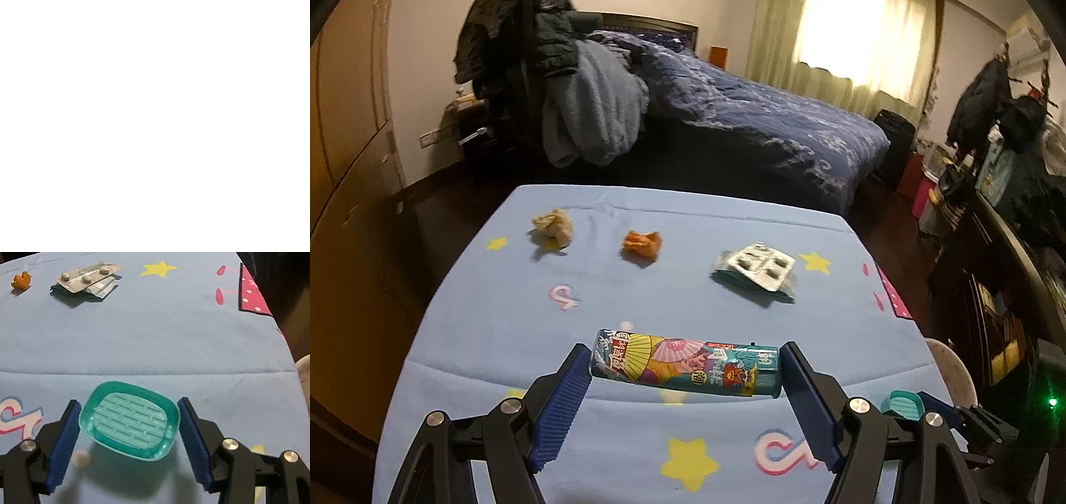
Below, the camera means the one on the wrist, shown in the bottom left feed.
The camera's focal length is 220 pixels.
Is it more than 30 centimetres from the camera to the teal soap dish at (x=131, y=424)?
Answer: No.
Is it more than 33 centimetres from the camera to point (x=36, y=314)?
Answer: No.
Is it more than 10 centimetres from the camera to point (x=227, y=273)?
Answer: Yes.
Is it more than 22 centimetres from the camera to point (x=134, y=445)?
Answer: No.
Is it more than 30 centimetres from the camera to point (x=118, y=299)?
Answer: No.
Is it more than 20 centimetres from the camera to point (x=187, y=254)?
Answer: Yes.
